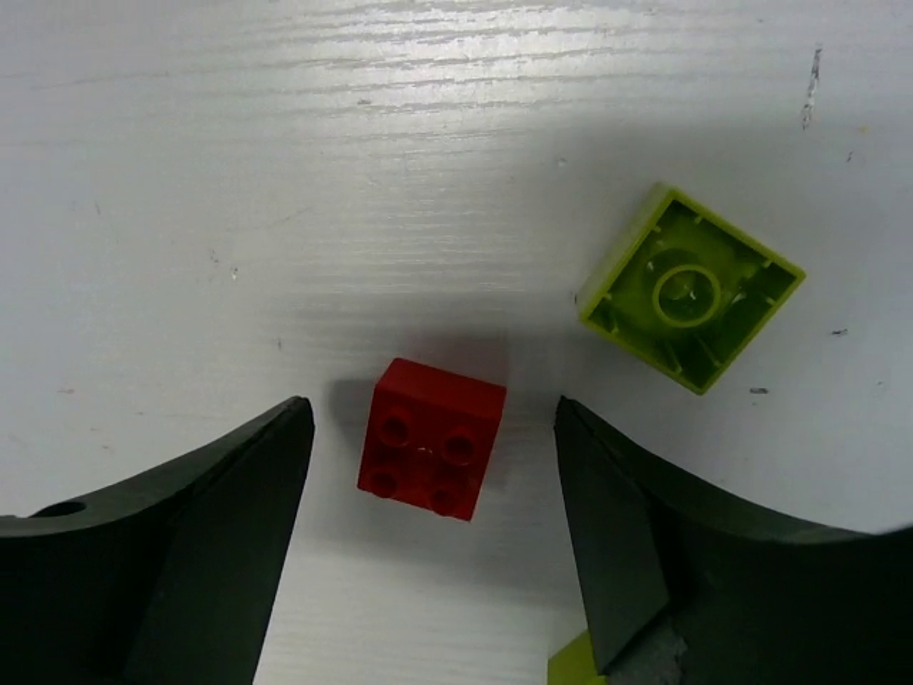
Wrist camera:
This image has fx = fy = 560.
[request] Can you tell me the distance from the gripper's fingers to the lime green lego at (689, 286) in centimeters?
[reply] 7.1
